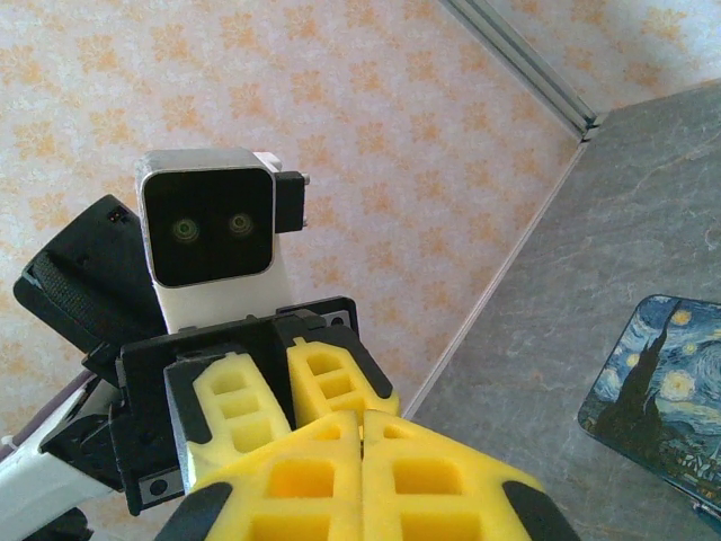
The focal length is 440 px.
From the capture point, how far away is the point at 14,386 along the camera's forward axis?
2.017ft

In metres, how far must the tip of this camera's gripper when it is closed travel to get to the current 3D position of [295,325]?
0.07

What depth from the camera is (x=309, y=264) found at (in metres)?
0.71

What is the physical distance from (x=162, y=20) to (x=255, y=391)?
26.02 inches

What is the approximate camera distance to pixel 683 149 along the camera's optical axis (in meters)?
0.53

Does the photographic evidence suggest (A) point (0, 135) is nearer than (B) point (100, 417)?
No

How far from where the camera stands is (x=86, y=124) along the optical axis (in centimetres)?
60.0

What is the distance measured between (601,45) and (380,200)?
0.39m

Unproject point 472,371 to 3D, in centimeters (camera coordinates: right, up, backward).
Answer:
(15.2, -14.8, -62.2)

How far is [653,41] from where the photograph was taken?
1.859ft

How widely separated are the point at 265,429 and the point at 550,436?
0.43 metres

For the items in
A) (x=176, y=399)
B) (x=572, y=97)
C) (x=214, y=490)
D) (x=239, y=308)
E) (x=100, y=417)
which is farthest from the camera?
(x=572, y=97)

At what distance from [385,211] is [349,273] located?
0.387 feet

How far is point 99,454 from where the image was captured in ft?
0.81

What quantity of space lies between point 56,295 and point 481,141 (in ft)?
2.25

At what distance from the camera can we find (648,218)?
51.4 centimetres

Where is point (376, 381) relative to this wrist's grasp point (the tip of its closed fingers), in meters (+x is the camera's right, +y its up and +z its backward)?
(0.003, -0.001, -0.045)

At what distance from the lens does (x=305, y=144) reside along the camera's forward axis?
2.229 ft

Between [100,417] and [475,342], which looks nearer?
[100,417]

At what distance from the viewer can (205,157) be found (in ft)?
0.49

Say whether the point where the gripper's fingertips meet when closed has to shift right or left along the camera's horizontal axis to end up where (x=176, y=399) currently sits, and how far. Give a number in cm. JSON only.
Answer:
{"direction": "left", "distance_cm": 5.3}

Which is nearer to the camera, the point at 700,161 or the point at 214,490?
the point at 214,490

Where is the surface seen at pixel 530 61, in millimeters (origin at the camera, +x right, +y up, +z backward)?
(274, 341, -726)

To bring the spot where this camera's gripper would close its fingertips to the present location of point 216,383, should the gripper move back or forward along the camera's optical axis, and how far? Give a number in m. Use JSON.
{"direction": "forward", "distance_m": 0.037}

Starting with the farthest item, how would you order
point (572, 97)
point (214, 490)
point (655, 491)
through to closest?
point (572, 97)
point (655, 491)
point (214, 490)

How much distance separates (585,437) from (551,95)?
0.57 meters

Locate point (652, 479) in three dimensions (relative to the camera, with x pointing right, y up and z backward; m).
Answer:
(0.235, -0.174, -0.356)
